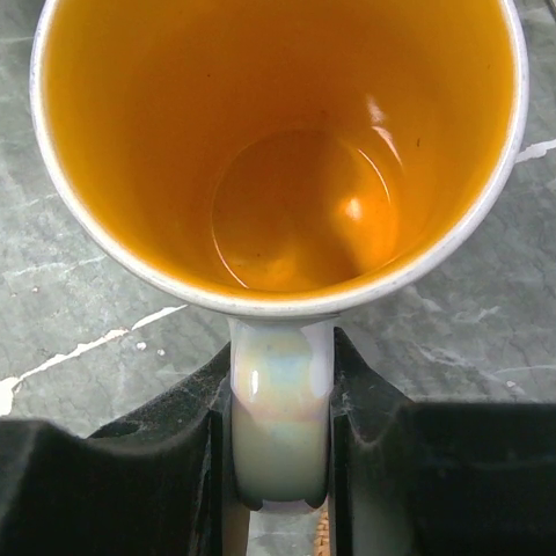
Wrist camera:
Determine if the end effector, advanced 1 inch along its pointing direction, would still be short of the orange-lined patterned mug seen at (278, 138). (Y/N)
Y
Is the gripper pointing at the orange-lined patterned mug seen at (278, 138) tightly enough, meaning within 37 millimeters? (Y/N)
Y
